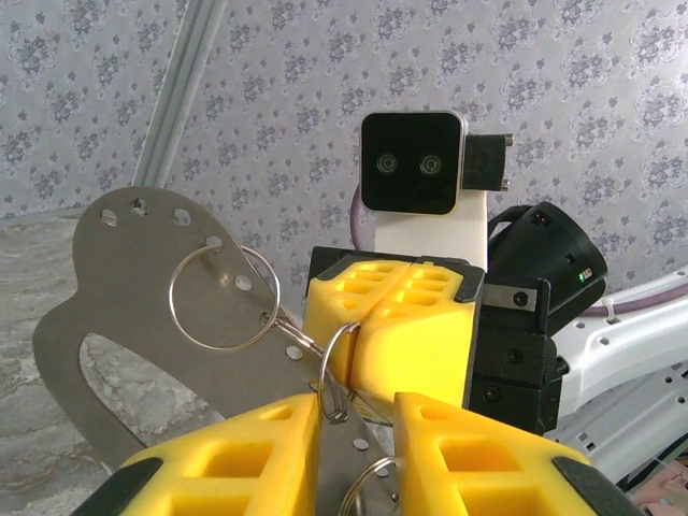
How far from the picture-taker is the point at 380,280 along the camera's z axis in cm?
13.9

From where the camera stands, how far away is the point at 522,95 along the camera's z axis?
0.632 metres

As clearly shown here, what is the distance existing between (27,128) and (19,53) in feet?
0.335

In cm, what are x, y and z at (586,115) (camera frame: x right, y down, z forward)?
(34.9, -21.1, 61.5)

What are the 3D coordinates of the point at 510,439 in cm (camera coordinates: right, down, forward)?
(2.6, 3.0, 6.9)

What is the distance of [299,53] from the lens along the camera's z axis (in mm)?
712

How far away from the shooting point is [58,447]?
1.240ft

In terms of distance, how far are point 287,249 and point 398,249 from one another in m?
0.636

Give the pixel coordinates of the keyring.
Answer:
(328,371)

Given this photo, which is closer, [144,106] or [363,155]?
[363,155]

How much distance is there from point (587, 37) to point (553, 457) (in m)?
0.701

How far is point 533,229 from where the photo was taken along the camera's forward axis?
23.6cm

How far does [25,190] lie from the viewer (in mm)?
629

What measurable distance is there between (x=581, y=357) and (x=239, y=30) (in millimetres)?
734

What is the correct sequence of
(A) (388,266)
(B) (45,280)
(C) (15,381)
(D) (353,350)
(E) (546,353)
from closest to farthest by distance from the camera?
1. (D) (353,350)
2. (A) (388,266)
3. (E) (546,353)
4. (C) (15,381)
5. (B) (45,280)

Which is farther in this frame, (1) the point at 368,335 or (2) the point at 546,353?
(2) the point at 546,353

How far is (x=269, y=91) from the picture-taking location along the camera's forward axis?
0.744m

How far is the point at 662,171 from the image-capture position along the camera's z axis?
605 millimetres
